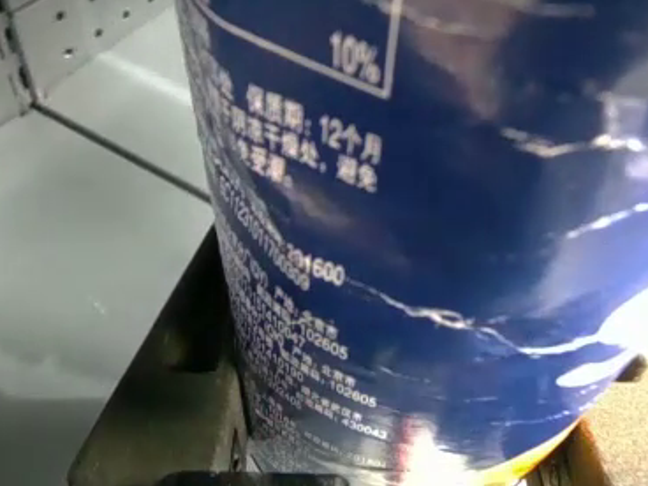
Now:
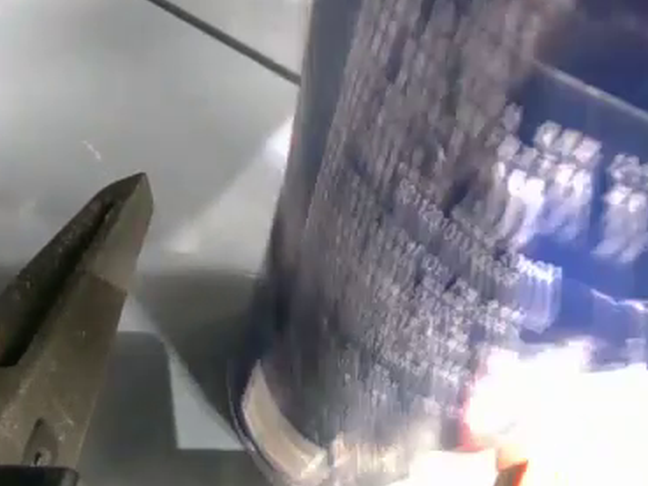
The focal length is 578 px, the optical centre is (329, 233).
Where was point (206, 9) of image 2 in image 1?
[181, 167]
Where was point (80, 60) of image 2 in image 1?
[80, 224]
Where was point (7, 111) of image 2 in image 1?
[25, 276]
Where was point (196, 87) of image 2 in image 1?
[176, 238]
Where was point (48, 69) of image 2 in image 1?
[55, 234]
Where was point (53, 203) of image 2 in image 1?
[67, 354]
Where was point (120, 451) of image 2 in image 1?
out of view
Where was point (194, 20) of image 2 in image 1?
[172, 177]
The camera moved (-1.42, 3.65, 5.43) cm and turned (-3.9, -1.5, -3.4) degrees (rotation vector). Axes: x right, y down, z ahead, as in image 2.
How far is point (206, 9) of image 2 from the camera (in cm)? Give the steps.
In image 1: (181, 167)
Lens distortion: small
Without the rotation = (181, 167) rotated by (3.9, 1.5, 3.4) degrees = (201, 119)
Parallax in y = 119 - 9 = 110 px
Pixels from centre = 119 - 233 = -114 px
Depth = (focal length * move down - pixels from centre * move ahead) / parallax = (578 * 3.65 - (-114) * 5.43) / 110 = (2109.7 - (-619.02)) / 110 = 2728.72 / 110 = 24.8 cm
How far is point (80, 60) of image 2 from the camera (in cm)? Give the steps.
In image 1: (80, 224)
Lens distortion: small
Without the rotation = (80, 224) rotated by (3.9, 1.5, 3.4) degrees = (99, 171)
Parallax in y = 171 - 60 = 111 px
Pixels from centre = 171 - 233 = -62 px
Depth = (focal length * move down - pixels from centre * move ahead) / parallax = (578 * 3.65 - (-62) * 5.43) / 111 = (2109.7 - (-336.66)) / 111 = 2446.36 / 111 = 22.0 cm
